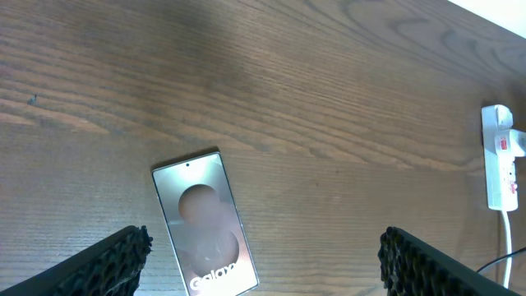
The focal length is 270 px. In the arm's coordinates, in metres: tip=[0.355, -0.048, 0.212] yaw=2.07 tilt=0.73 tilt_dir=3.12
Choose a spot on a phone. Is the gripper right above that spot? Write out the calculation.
Phone: pixel (194, 193)
Spot straight below the gripper: (183, 207)
Offset right in the picture ~ 0.010 m
Offset up in the picture ~ 0.015 m
Picture right, in the arm's axes = (cos(yaw), sin(yaw)) = (cos(2.07), sin(2.07)) = (-0.479, 0.878)
Picture up, in the arm's axes = (-sin(yaw), cos(yaw)) = (-0.878, -0.479)
Move = offset right * picture right + offset up * picture up = 0.010 * (-0.479, 0.878) + 0.015 * (-0.878, -0.479) = (-0.018, 0.002) m
New position = tip + move = (0.355, -0.048) + (-0.018, 0.002) = (0.337, -0.046) m
Distance to move = sqrt((-0.018)**2 + 0.002**2) = 0.018 m
Lined up (within 0.02 m)? 0.018 < 0.02, so yes
